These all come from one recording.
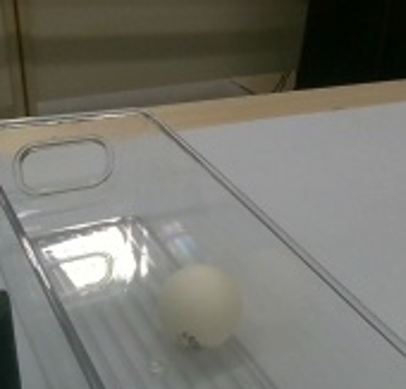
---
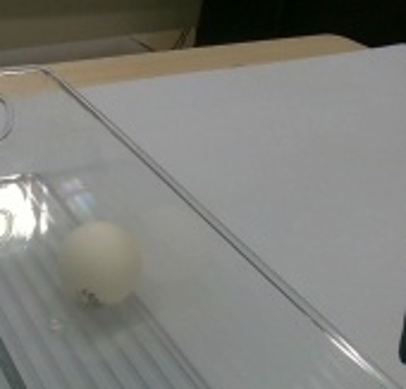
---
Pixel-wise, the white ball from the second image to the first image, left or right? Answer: Right
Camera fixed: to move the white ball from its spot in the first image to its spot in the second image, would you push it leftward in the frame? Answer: Yes
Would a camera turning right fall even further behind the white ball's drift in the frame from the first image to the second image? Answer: Yes
